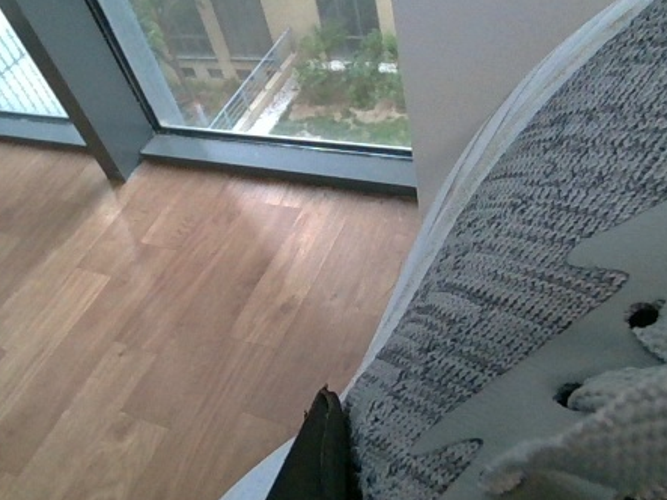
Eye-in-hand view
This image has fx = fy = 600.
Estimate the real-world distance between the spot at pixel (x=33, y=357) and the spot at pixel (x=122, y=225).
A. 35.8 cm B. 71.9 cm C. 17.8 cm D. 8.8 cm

A.

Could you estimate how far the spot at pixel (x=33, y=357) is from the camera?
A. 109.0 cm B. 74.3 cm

A.

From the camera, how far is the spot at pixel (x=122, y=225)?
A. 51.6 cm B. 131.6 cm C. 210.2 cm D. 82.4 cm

B.

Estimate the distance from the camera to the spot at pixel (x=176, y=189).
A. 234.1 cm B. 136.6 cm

B.

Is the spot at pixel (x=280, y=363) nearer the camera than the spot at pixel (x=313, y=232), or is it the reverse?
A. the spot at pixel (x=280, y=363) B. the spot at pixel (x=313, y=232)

A.

